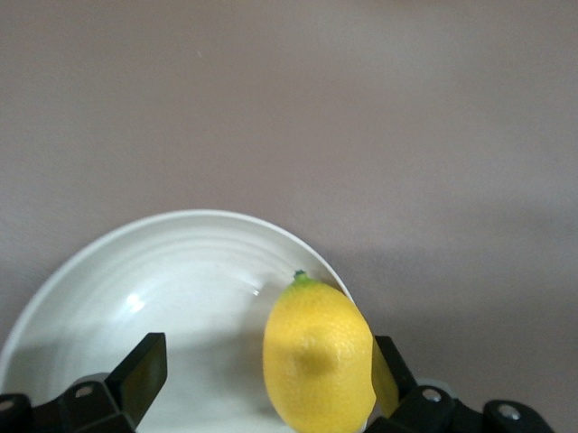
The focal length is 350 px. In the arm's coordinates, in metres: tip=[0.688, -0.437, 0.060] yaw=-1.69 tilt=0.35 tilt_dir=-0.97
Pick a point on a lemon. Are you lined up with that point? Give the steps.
Lemon: pixel (318, 362)
Where the gripper would land: (261, 343)
Offset right in the image: about 0.023 m
Offset up in the image: about -0.006 m
Image right, in the arm's axes = (cos(yaw), sin(yaw)) = (cos(-1.69), sin(-1.69)) = (-0.119, -0.993)
Image up, in the arm's axes = (-sin(yaw), cos(yaw)) = (0.993, -0.119)
Move = offset right * image right + offset up * image up = 0.023 * (-0.119, -0.993) + (-0.006) * (0.993, -0.119) = (-0.009, -0.022) m
Goal = tip + move = (0.688, -0.437) + (-0.009, -0.022) = (0.679, -0.459) m
Length of the move = sqrt((-0.009)^2 + (-0.022)^2) = 0.024 m
Lined up (within 0.02 m)? 0.024 >= 0.02, so no
